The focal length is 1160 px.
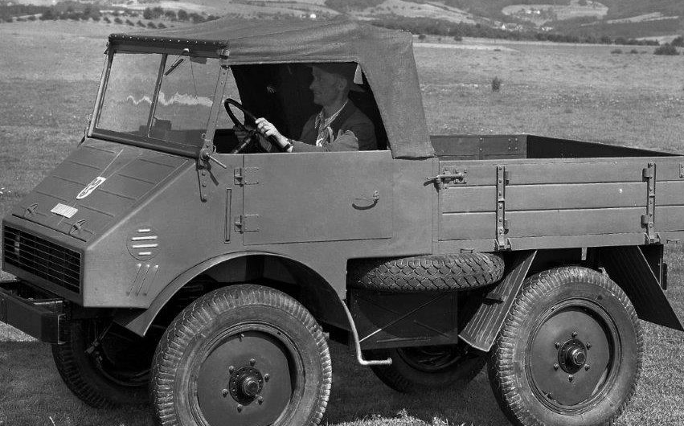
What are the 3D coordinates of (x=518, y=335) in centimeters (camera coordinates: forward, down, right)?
(685, 72, 104)

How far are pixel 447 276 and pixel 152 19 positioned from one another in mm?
65034

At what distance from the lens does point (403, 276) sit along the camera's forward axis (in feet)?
21.3

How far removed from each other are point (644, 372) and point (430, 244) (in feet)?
8.66

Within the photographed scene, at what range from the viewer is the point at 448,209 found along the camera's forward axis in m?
6.61

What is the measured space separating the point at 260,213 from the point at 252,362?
0.80 metres

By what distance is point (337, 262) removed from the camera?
20.9 feet

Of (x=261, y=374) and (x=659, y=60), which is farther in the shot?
(x=659, y=60)

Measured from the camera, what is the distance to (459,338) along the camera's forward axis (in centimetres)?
733

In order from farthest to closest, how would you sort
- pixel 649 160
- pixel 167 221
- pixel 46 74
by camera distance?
pixel 46 74, pixel 649 160, pixel 167 221

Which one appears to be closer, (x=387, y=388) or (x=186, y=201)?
(x=186, y=201)

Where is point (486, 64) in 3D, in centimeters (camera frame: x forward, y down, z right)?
(5609, -715, 698)

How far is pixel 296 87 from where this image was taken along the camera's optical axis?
7.40 m

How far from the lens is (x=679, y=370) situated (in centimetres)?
846

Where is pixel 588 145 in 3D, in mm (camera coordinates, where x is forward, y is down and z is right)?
(8481, -495, 1799)

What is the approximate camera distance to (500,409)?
7.34m

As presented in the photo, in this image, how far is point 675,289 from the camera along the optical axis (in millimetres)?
11239

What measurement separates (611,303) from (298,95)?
2.34 metres

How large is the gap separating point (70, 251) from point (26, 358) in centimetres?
287

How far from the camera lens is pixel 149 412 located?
736 centimetres

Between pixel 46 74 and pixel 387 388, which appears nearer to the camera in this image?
pixel 387 388

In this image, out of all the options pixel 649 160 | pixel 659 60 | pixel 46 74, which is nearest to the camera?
pixel 649 160

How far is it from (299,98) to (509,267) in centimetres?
171
